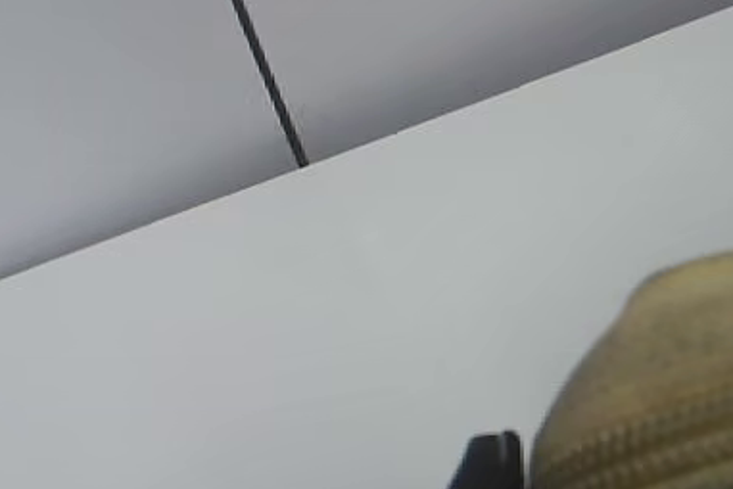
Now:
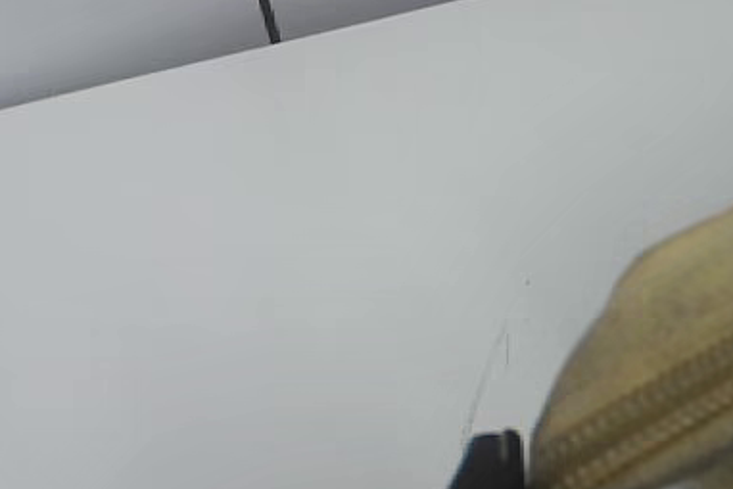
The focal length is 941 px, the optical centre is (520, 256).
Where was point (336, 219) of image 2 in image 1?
[369, 341]
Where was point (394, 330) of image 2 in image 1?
[433, 451]
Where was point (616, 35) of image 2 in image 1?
[625, 125]
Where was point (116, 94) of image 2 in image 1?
[152, 238]
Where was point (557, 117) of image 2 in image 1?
[574, 215]
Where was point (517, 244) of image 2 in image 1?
[546, 349]
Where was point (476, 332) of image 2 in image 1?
hidden
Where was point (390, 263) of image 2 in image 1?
[424, 381]
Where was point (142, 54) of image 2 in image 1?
[174, 194]
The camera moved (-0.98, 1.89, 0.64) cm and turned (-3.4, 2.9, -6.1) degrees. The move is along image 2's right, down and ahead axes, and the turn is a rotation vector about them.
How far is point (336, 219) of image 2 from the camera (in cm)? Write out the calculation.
Same point in image 1: (369, 341)
Lens distortion: small
Without the rotation = (369, 341) rotated by (3.4, -2.9, 6.1) degrees = (315, 266)
Disparity in y = 266 - 219 = 47 px
Pixels from centre = 266 - 256 = 10 px
Depth = (focal length * move down - pixels from centre * move ahead) / disparity = (941 * 1.89 - 10 * 0.64) / 47 = (1778.49 - 6.4) / 47 = 1772.09 / 47 = 37.7 cm
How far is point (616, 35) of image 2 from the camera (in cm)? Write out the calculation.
Same point in image 1: (625, 125)
Lens distortion: small
Without the rotation = (625, 125) rotated by (3.4, -2.9, 6.1) degrees = (594, 78)
Disparity in y = 78 - 35 = 43 px
Pixels from centre = 78 - 256 = -178 px
Depth = (focal length * move down - pixels from centre * move ahead) / disparity = (941 * 1.89 - (-178) * 0.64) / 43 = (1778.49 - (-113.92)) / 43 = 1892.41 / 43 = 44.0 cm
